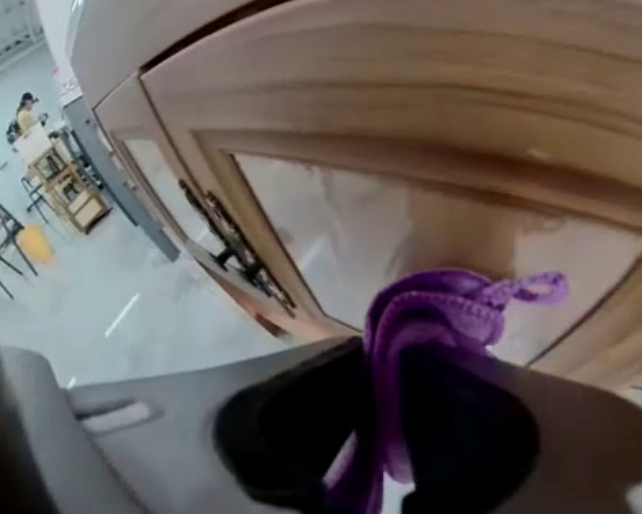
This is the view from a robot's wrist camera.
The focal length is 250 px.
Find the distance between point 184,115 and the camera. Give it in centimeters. 11.3
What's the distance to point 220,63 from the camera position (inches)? 2.9
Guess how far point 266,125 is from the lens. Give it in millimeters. 87
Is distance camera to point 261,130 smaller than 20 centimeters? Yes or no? yes
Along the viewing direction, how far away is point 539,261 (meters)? 0.078
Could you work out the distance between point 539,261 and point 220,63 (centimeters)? 14.9
